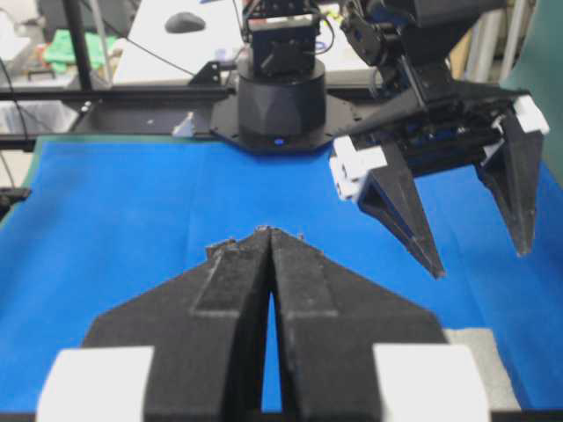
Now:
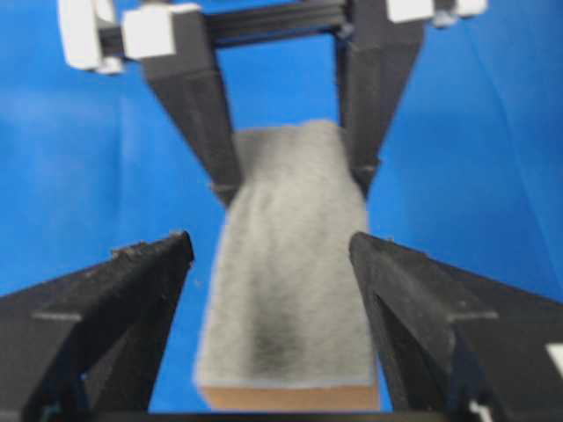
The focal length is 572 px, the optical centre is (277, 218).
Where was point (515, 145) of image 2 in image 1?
[467, 260]
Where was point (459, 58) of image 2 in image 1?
[430, 207]
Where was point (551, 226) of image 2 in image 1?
[489, 309]
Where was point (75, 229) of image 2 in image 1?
[145, 284]
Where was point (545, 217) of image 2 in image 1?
[486, 303]
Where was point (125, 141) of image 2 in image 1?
[187, 236]
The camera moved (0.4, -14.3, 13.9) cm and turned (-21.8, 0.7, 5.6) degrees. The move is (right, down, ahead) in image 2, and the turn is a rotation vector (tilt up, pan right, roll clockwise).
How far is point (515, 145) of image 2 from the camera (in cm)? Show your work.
In image 1: (467, 260)
Lens distortion: small
Corrected for the turn = (467, 260) rotated by (21.8, -0.7, -5.6) degrees = (461, 17)
Parallax in y = 17 − 145 = -128 px
Pixels from centre = 17 − 218 = -201 px
Depth = (focal length × move down − pixels from centre × move ahead) / parallax = (572 × (-14.3) − (-201) × 13.9) / (-128) = (-8179.6 − (-2793.9)) / (-128) = -5385.7 / (-128) = 42.1 cm
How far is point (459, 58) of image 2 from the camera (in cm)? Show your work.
In image 1: (430, 207)
Lens distortion: small
Corrected for the turn = (430, 207) rotated by (21.8, -0.7, -5.6) degrees = (423, -40)
Parallax in y = -40 − 58 = -98 px
Pixels from centre = -40 − 218 = -258 px
Depth = (focal length × move down − pixels from centre × move ahead) / parallax = (572 × (-14.3) − (-258) × 13.9) / (-98) = (-8179.6 − (-3586.2)) / (-98) = -4593.4 / (-98) = 46.9 cm
